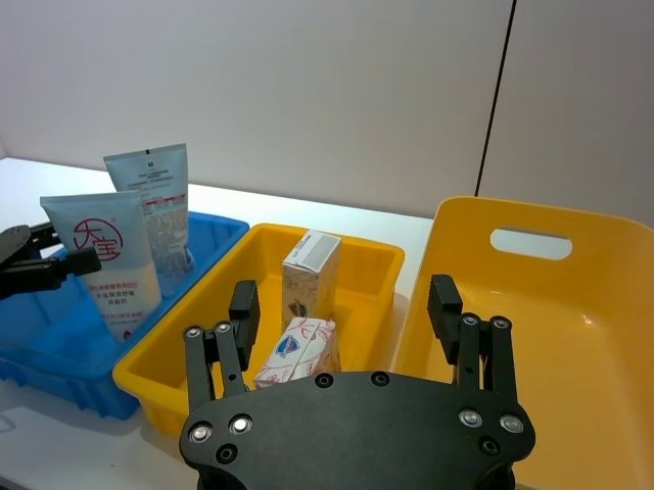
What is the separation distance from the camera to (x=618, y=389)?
344mm

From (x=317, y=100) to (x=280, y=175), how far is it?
0.477ft

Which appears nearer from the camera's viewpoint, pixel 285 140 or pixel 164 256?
pixel 164 256

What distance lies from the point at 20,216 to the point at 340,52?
0.556 metres

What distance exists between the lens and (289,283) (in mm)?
346

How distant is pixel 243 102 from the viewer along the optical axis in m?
0.598

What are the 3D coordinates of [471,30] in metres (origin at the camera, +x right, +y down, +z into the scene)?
(0.158, -0.238, 0.443)

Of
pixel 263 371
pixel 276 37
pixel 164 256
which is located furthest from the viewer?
pixel 276 37

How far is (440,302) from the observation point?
0.164 m

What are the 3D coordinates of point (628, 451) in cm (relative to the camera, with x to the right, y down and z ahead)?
(22.7, 15.8, 30.2)

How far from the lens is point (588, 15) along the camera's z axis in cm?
40.4

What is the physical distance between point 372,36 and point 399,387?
473mm

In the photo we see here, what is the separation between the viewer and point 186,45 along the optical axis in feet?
1.893

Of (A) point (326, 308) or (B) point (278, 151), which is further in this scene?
(B) point (278, 151)

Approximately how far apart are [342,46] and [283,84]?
0.334 feet

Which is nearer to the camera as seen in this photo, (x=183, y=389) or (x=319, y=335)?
(x=319, y=335)

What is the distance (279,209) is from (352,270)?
0.738 feet

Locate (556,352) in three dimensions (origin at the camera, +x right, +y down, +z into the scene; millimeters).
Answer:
(219, 105, 384)

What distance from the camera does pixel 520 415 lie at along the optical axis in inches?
4.24

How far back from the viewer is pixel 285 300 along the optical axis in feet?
1.187

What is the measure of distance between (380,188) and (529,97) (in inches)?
9.25

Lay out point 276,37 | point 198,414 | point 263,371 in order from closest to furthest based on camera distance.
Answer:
point 198,414 < point 263,371 < point 276,37

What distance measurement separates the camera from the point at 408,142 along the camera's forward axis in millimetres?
553
